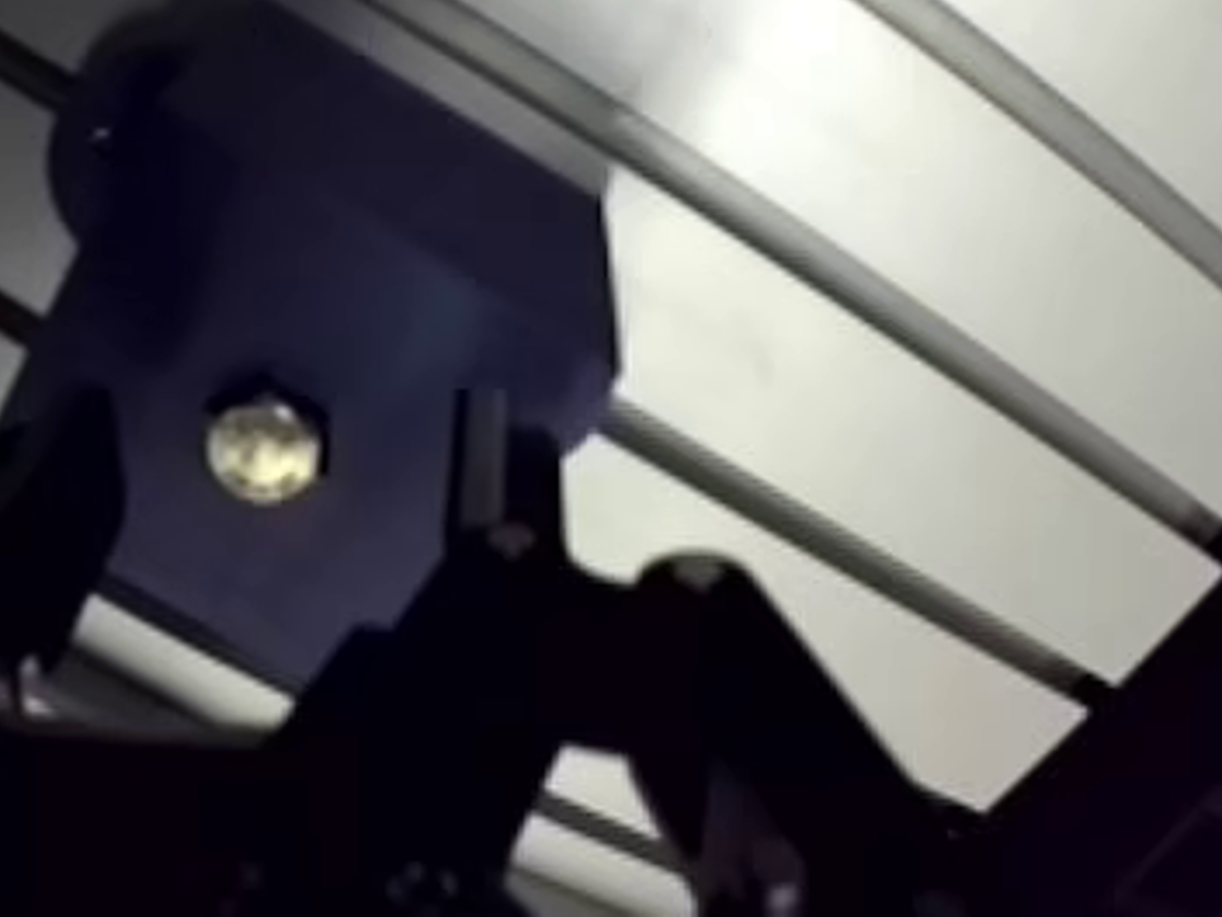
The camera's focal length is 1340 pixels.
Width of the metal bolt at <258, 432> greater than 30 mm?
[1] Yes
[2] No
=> [2]
